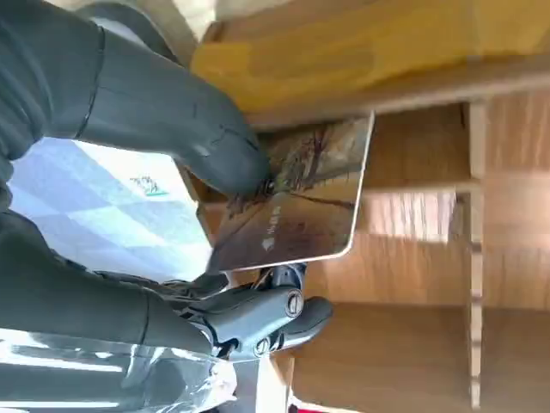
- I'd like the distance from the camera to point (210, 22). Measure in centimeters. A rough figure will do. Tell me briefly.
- Maybe 17 cm.
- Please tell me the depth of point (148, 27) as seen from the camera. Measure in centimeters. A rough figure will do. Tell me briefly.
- About 16 cm.
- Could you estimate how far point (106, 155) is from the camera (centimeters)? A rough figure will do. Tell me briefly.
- Roughly 22 cm from the viewpoint.
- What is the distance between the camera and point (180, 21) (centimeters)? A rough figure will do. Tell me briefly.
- It's about 17 cm away.
